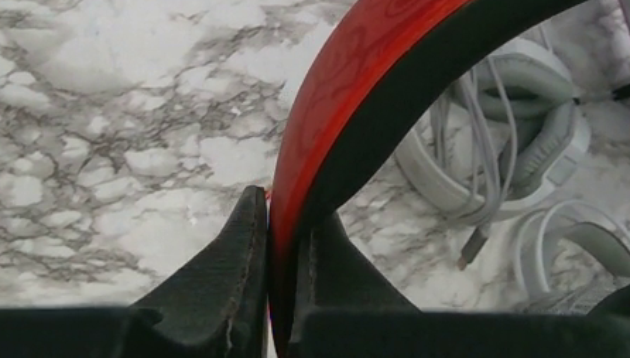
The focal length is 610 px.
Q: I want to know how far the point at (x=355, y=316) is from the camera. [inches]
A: 1.4 in
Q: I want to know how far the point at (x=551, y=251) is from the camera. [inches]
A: 24.0 in
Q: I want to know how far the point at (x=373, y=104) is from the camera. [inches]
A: 4.0 in
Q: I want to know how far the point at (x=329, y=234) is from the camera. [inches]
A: 4.2 in
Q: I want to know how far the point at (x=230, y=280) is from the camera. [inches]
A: 3.5 in
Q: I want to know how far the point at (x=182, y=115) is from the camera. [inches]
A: 19.3 in
